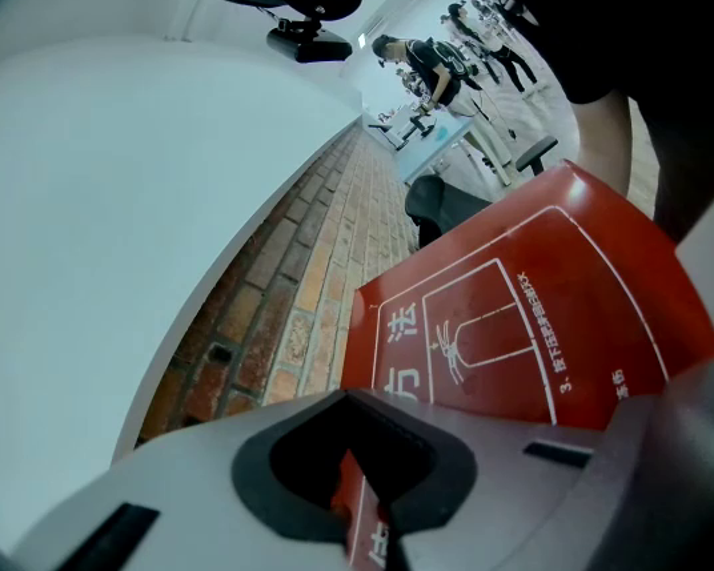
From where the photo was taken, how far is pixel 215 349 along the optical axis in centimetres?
26.5

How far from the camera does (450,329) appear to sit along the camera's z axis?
0.116 meters

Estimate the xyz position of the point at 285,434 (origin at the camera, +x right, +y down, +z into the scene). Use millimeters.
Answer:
(-25, 54, 58)

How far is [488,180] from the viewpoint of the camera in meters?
2.092

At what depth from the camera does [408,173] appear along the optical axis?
1716 millimetres

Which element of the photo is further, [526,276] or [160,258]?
[160,258]

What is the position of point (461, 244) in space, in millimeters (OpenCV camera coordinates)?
(74, -29, 132)

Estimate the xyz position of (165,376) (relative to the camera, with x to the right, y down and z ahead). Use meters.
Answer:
(-0.270, 0.129, 0.198)

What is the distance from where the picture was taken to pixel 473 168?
2122 mm

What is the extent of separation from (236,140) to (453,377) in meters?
0.543

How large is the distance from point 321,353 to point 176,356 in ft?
0.854

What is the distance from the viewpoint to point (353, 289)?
554 millimetres

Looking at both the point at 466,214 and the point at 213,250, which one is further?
the point at 466,214

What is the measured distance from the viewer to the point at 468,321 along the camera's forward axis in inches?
4.39

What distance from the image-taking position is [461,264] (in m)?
0.126

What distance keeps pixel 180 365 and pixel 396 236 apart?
92.8cm

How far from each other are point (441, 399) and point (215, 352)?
0.320 meters

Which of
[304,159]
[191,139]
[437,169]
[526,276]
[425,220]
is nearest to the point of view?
[526,276]

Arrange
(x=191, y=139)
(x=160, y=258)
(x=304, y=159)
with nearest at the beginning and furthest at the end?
1. (x=160, y=258)
2. (x=191, y=139)
3. (x=304, y=159)

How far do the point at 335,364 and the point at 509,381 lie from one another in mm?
359

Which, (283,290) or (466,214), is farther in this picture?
(466,214)

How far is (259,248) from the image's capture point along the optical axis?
41.4cm

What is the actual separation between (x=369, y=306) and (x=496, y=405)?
0.353 feet
